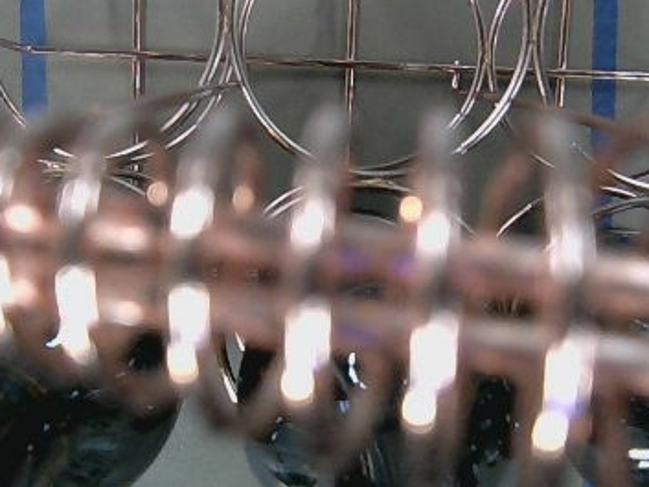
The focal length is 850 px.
<question>Is it the spot at (456, 70) or the spot at (574, 263) that's closer to the camera?</question>
<answer>spot at (574, 263)</answer>
<question>Is it the spot at (350, 340) or the spot at (429, 32) that's closer to the camera?</question>
<answer>spot at (350, 340)</answer>
<question>What's the camera depth reading for the spot at (10, 397), in cm?</question>
<answer>15.5</answer>
